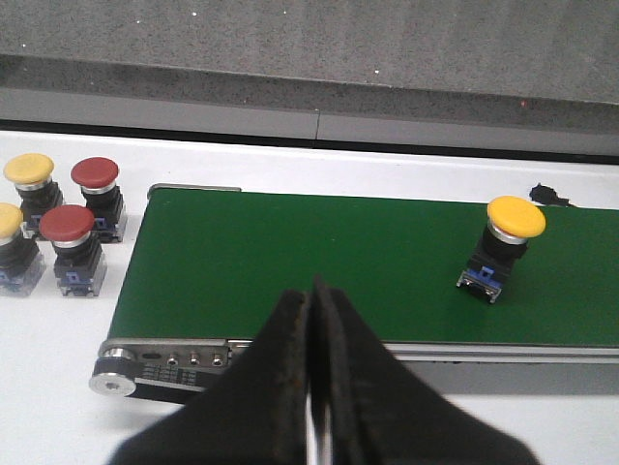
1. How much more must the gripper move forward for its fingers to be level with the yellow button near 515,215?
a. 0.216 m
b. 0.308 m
a
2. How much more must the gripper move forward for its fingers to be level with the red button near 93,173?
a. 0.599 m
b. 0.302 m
b
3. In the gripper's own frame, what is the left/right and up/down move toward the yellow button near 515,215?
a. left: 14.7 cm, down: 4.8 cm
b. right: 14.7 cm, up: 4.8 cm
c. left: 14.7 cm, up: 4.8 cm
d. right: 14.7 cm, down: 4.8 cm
d
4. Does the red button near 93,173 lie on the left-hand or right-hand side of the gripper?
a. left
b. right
a
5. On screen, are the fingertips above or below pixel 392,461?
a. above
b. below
a
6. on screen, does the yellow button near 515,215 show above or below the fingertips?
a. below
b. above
b
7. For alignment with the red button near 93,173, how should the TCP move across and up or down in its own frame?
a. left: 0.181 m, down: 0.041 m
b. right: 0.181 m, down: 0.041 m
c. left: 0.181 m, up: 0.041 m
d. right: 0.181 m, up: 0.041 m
a
